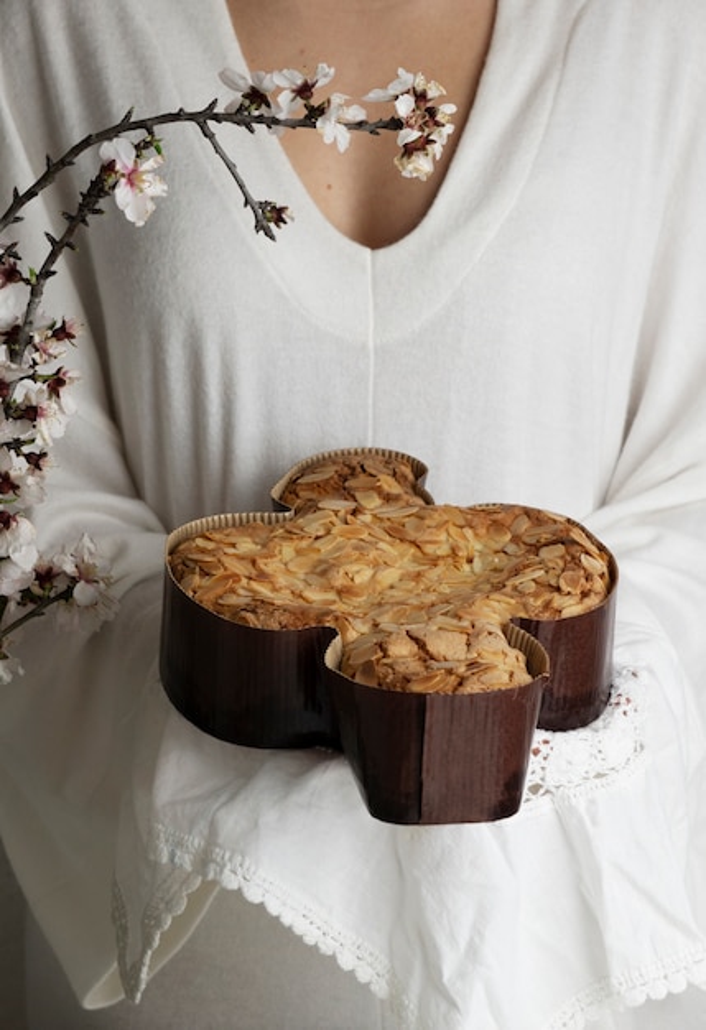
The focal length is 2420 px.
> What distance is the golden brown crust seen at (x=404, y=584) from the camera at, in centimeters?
The depth is 119.4 cm.
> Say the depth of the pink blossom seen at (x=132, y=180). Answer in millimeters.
I'd estimate 1078 mm.
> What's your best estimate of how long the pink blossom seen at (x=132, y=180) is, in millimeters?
around 37 mm
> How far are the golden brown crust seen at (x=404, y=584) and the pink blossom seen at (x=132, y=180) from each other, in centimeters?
Best guess: 25.0 cm.
